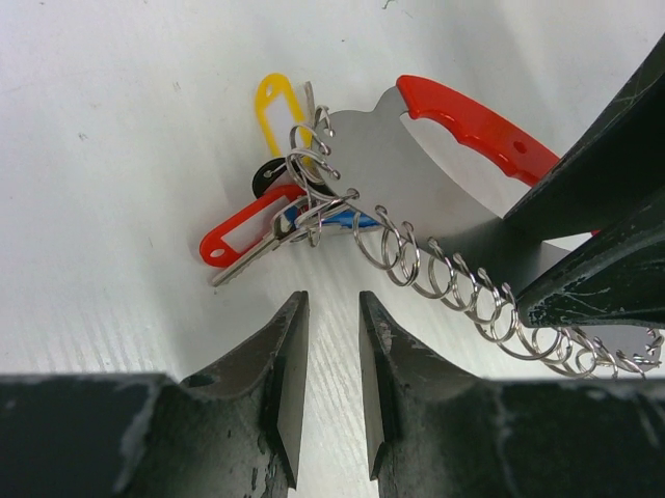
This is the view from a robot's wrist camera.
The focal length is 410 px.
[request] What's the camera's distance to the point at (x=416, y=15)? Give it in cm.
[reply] 22.3
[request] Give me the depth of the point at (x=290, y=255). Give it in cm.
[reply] 17.6
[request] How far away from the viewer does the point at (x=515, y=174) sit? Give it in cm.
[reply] 16.5
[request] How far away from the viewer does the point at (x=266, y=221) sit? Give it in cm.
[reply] 15.9
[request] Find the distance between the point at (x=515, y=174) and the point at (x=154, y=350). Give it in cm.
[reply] 15.8
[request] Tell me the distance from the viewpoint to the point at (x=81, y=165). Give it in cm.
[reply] 15.6
